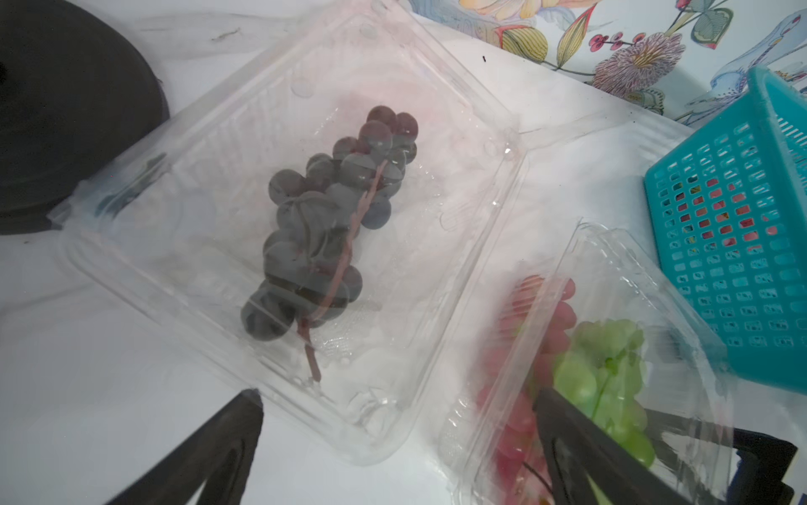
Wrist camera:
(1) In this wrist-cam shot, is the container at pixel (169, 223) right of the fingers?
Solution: no
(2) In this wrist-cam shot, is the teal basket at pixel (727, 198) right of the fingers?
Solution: yes
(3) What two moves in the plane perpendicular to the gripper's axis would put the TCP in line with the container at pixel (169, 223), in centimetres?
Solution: left: 11.8 cm and up: 3.3 cm
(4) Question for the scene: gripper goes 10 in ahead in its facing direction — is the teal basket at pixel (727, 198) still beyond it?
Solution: no
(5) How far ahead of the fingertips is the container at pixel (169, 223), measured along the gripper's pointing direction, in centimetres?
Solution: around 7.1 cm
